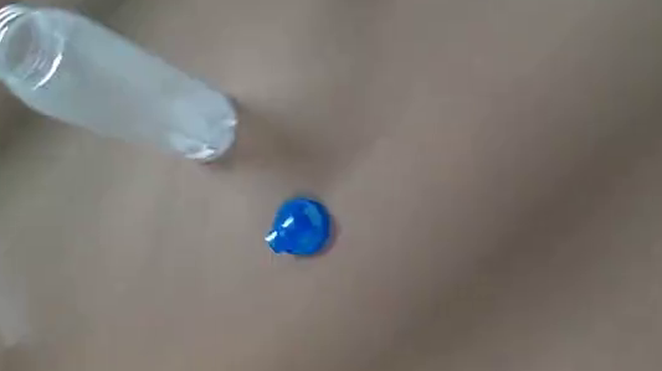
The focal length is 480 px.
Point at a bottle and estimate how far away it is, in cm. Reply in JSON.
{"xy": [68, 66], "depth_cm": 37.4}
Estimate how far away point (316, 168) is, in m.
0.533
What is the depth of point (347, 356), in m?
0.505
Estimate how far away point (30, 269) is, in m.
0.647
